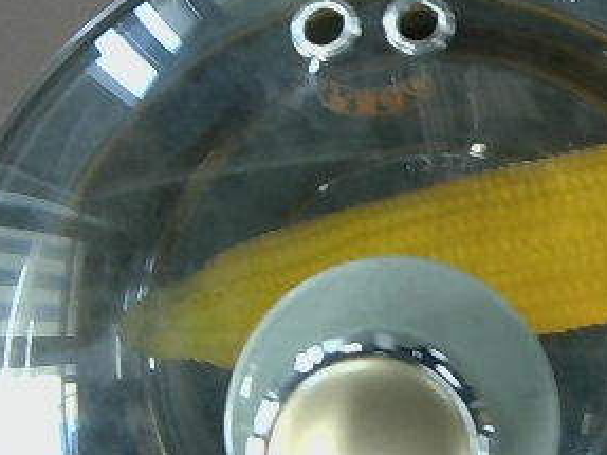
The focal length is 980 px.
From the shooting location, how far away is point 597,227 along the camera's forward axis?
26.4 centimetres

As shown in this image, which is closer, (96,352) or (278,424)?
(278,424)

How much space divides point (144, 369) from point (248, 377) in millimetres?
107

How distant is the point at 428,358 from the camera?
0.591 feet

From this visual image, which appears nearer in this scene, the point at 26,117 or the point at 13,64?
the point at 26,117

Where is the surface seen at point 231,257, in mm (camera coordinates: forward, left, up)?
(307, 21, -9)

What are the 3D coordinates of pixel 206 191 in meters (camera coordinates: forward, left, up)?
(0.305, 0.029, 0.011)

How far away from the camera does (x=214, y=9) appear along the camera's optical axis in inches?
10.16

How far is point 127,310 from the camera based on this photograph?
11.85 inches

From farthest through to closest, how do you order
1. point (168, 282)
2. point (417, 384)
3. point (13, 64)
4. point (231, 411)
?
point (13, 64) → point (168, 282) → point (231, 411) → point (417, 384)

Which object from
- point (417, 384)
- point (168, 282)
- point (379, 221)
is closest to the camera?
point (417, 384)

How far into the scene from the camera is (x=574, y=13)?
24.5 centimetres

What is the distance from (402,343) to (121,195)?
0.126 meters

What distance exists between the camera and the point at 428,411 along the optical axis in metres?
0.178

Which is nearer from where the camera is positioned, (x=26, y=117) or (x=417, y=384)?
(x=417, y=384)

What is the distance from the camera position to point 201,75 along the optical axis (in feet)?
0.895

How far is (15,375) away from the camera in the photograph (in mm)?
276

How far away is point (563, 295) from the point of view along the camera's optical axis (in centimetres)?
27.0

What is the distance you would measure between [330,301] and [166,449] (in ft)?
0.409

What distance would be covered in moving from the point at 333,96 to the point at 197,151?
0.141 feet

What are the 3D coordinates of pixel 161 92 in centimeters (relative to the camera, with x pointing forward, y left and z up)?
(27.1, 3.8, 3.7)

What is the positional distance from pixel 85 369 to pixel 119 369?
1.1 cm
